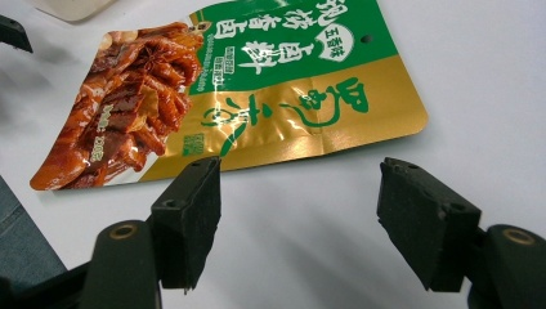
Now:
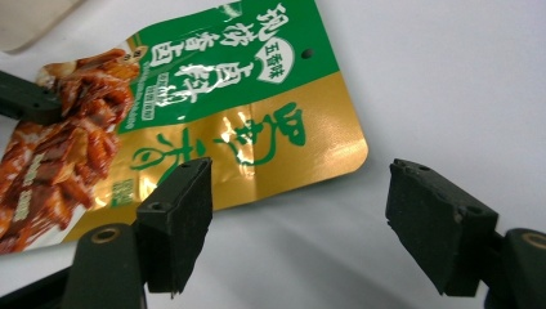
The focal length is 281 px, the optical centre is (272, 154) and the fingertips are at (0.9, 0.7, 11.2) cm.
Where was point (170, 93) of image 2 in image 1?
[237, 64]
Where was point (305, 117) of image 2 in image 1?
[367, 90]
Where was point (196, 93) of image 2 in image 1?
[260, 66]
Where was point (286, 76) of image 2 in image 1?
[347, 56]
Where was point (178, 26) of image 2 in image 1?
[240, 7]
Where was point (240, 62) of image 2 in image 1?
[300, 42]
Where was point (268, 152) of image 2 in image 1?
[332, 116]
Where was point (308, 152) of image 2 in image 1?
[371, 117]
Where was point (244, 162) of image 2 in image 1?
[309, 124]
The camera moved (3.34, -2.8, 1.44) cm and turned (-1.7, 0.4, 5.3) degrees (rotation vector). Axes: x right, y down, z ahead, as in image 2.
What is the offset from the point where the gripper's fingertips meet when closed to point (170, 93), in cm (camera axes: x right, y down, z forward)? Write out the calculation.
Match in image 1: (237, 64)
Lens distortion: small
Corrected for the turn = (237, 64) rotated by (1.7, -0.4, -5.3) degrees = (226, 58)
Parallax in x = 226 - 170 = 56 px
Pixels from centre = 226 - 272 = -46 px
Depth = (focal length * move right - pixels from centre * move ahead) / parallax = (281 * 3.34 - (-46) * 1.44) / 56 = (938.54 - (-66.24)) / 56 = 1004.78 / 56 = 17.9 cm
Right of the camera = (x - centre x) * depth / focal length = (170 - 272) * 17.9 / 281 = -6.5 cm
Down from the camera = (y - centre y) * depth / focal length = (93 - 154) * 17.9 / 281 = -3.9 cm
Offset = (right, down, depth) - fingertips = (-6.5, -3.9, 17.9) - (0.9, 0.7, 11.2) = (-7.4, -4.6, 6.7) cm
Would the fingertips close on that exact spot? no
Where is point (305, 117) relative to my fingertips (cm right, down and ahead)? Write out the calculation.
Match in image 1: (367, 90)
Lens distortion: small
Corrected for the turn = (367, 90) rotated by (1.7, -0.4, -5.3) degrees = (359, 73)
Parallax in x = 359 - 305 = 54 px
Pixels from centre = 359 - 272 = 87 px
Depth = (focal length * move right - pixels from centre * move ahead) / parallax = (281 * 3.34 - 87 * 1.44) / 54 = (938.54 - 125.28) / 54 = 813.26 / 54 = 15.1 cm
Right of the camera = (x - centre x) * depth / focal length = (305 - 272) * 15.1 / 281 = 1.8 cm
Down from the camera = (y - centre y) * depth / focal length = (117 - 154) * 15.1 / 281 = -2.0 cm
Offset = (right, down, depth) - fingertips = (1.8, -2.0, 15.1) - (0.9, 0.7, 11.2) = (0.9, -2.7, 3.9) cm
Would the fingertips close on that exact spot? no
